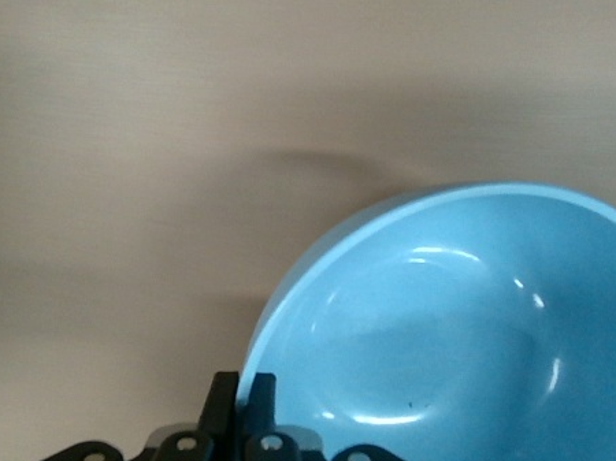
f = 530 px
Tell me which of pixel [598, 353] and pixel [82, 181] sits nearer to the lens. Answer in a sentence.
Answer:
When pixel [598, 353] and pixel [82, 181] are compared by distance to the camera, the closer is pixel [598, 353].
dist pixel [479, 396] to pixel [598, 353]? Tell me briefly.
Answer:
From pixel [479, 396] to pixel [598, 353] it is 1.6 inches.
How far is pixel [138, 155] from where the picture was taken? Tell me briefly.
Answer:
The depth of pixel [138, 155] is 7.9 inches.
